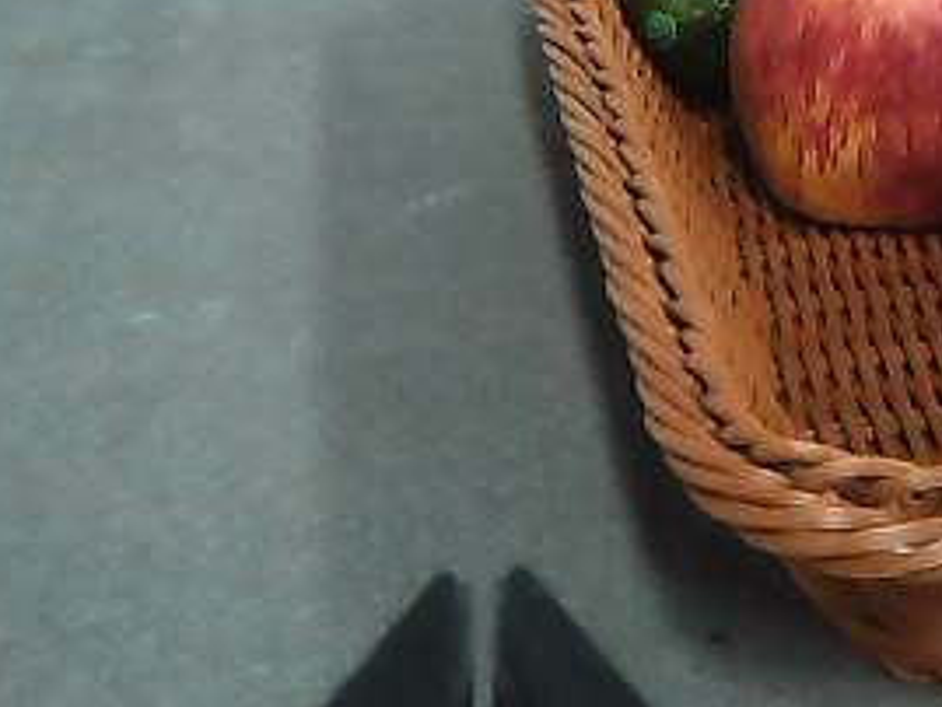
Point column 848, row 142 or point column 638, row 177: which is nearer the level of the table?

Point column 848, row 142

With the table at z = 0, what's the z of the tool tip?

12 centimetres

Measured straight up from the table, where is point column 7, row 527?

0 centimetres

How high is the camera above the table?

21 centimetres

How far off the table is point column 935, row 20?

7 centimetres

